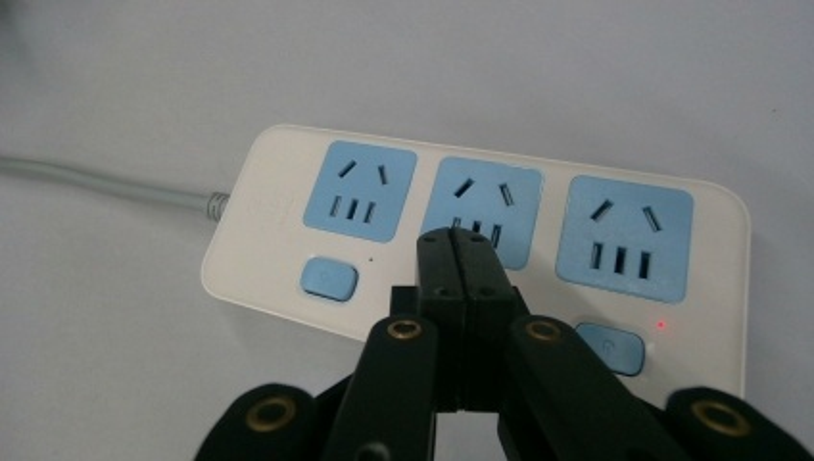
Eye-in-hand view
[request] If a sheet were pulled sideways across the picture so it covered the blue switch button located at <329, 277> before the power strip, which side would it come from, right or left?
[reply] Left.
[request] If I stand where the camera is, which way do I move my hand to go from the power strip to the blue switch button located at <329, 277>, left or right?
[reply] Left.
